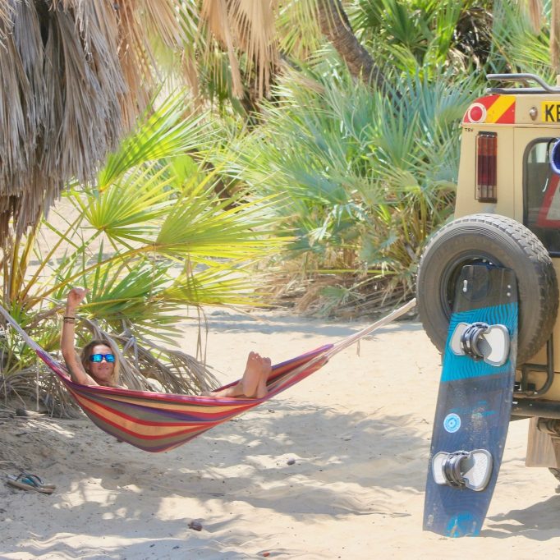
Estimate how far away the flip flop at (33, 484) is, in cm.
1149.2
